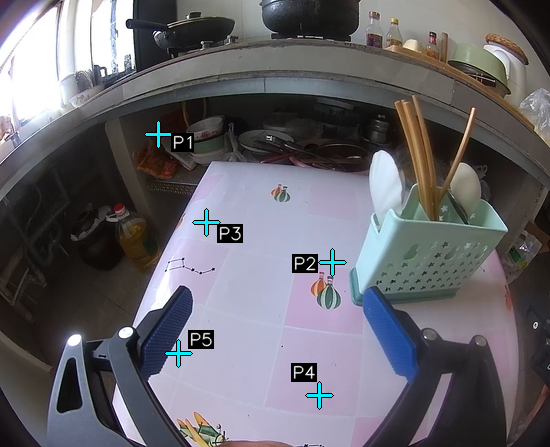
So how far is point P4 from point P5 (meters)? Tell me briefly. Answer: They're about 0.16 m apart.
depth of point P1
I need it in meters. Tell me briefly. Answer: I'd say 0.72 m.
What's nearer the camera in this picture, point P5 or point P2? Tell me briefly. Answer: Point P5 is the nearer one.
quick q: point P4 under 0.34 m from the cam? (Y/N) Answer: Y.
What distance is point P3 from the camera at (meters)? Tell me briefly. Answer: It's roughly 0.35 m from the lens.
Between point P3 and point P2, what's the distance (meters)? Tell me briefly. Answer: My estimate is 0.22 m.
